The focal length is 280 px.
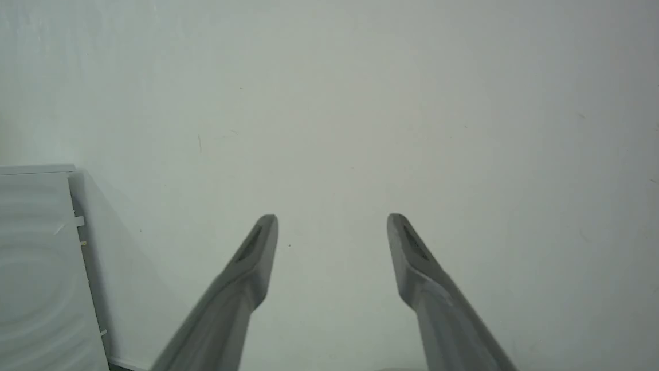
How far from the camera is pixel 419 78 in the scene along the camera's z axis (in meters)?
0.571

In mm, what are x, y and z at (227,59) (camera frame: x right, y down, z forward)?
(-262, -324, 752)

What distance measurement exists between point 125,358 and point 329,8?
4.887 ft

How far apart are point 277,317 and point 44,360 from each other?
85.5 cm

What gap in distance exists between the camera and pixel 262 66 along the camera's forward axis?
71.3cm

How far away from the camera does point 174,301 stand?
96.8 centimetres

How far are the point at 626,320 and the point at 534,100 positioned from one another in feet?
1.478

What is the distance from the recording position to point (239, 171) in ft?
2.582

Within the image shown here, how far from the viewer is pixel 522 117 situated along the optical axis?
0.504 meters

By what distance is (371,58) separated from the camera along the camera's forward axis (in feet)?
1.981

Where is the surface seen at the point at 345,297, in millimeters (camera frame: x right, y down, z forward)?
(41, 287, 702)

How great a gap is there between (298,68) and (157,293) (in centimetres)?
90.9

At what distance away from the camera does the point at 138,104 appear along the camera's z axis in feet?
2.982

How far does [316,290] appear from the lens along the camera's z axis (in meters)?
0.736

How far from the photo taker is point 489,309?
0.564 m

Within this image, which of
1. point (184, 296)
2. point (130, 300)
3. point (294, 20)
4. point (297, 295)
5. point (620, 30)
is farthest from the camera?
point (130, 300)

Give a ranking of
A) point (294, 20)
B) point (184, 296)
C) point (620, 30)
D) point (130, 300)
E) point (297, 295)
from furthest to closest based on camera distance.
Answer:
point (130, 300)
point (184, 296)
point (297, 295)
point (294, 20)
point (620, 30)

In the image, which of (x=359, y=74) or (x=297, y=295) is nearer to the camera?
(x=359, y=74)

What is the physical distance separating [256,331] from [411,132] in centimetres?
72.2

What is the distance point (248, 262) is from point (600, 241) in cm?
65.5

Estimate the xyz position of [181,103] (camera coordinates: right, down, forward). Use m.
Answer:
(-0.421, -0.234, 0.836)

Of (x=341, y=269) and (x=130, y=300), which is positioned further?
(x=130, y=300)

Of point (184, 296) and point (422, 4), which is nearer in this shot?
point (422, 4)
